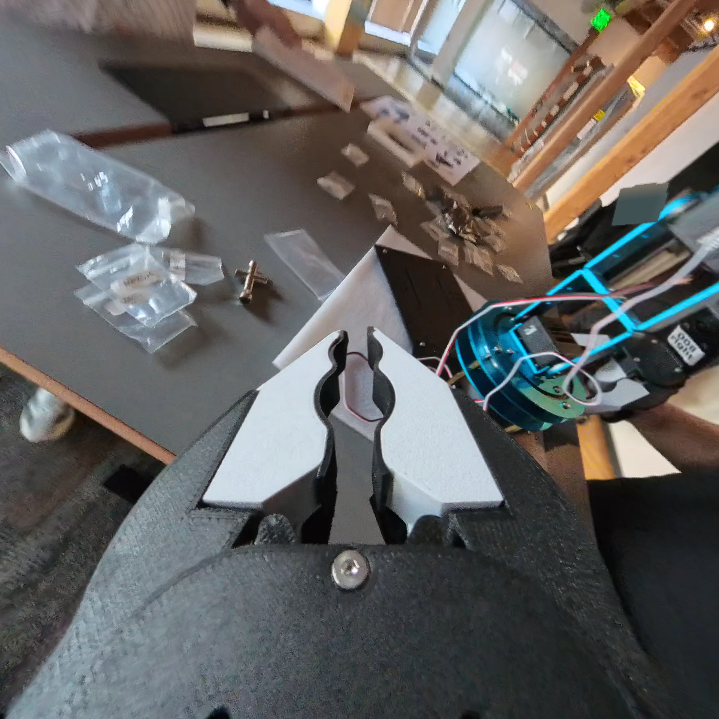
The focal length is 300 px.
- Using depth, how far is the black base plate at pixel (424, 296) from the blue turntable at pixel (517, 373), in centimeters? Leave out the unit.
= 16.2
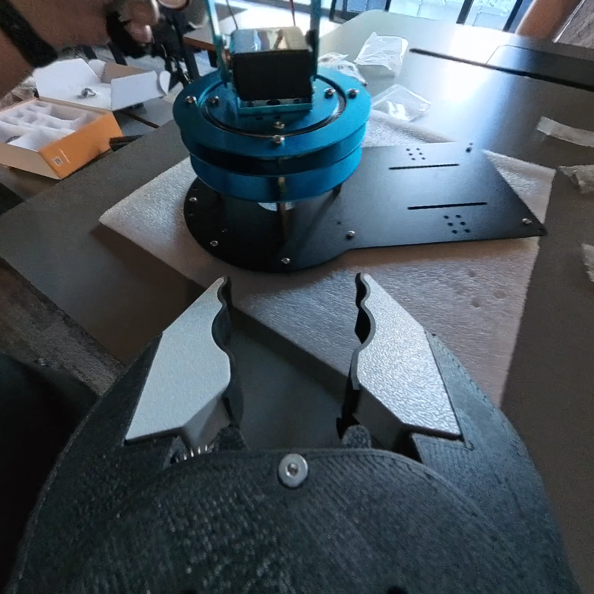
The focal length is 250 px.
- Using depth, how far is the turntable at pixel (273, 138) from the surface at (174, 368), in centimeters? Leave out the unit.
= 11.8
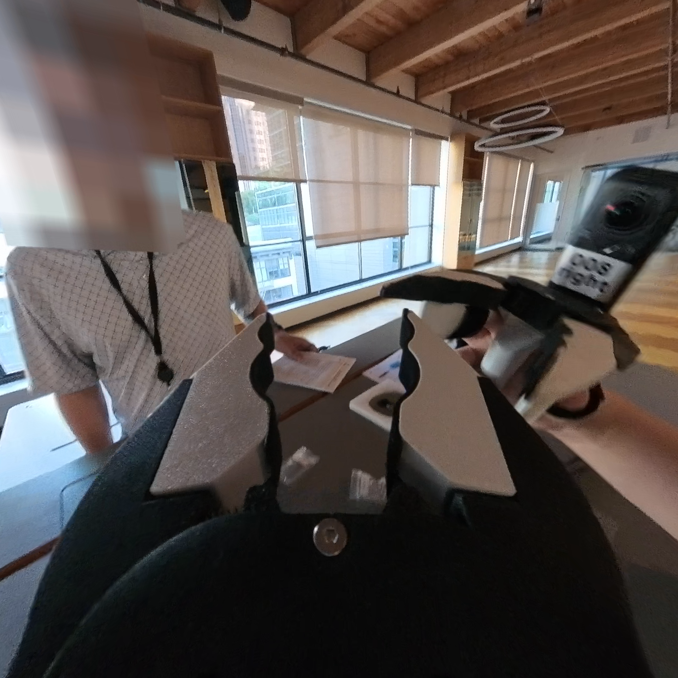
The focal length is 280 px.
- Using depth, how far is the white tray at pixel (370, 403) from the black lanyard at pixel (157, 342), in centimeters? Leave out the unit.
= 47.5
